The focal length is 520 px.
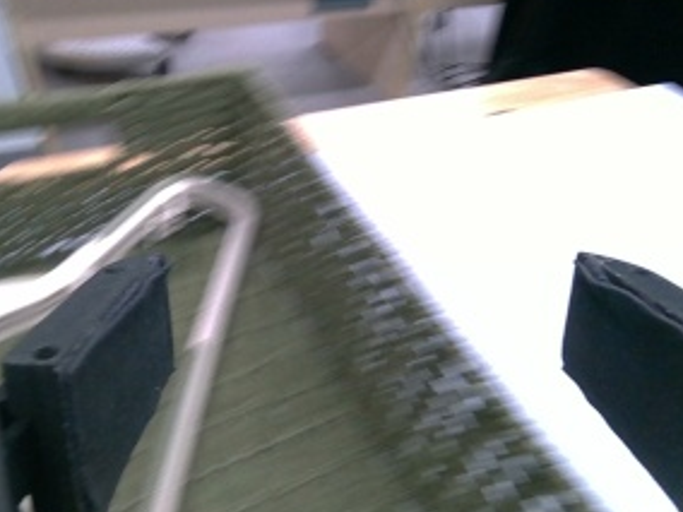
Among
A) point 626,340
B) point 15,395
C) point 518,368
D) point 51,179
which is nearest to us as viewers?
point 15,395

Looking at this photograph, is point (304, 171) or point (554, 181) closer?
point (304, 171)

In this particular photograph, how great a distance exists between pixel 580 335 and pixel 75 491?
0.271 feet

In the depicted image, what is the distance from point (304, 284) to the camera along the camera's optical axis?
0.316 meters

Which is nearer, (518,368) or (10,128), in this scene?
(10,128)

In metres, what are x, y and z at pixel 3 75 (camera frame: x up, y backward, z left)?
(0.433, -1.198, 0.811)

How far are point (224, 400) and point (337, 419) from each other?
64 mm

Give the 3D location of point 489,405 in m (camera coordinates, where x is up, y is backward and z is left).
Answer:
(-0.052, -0.185, -0.051)

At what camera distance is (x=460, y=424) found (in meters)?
0.204

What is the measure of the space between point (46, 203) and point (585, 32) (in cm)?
138.1

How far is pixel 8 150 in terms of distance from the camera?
1.309m

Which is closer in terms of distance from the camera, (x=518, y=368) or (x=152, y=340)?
(x=152, y=340)

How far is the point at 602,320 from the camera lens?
0.088m

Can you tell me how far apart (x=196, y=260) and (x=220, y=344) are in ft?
0.236

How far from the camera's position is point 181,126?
330 millimetres

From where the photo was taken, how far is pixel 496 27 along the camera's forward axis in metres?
1.506

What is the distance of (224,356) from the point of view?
0.311 metres

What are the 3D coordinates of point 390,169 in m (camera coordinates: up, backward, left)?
(0.080, -0.486, -0.045)

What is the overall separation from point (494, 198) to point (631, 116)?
284mm

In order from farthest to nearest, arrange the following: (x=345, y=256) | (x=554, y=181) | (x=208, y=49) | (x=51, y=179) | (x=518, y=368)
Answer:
(x=208, y=49), (x=554, y=181), (x=518, y=368), (x=51, y=179), (x=345, y=256)

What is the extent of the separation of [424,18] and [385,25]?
0.146 meters

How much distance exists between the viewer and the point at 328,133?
1.826ft

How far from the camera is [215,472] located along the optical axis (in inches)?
10.28
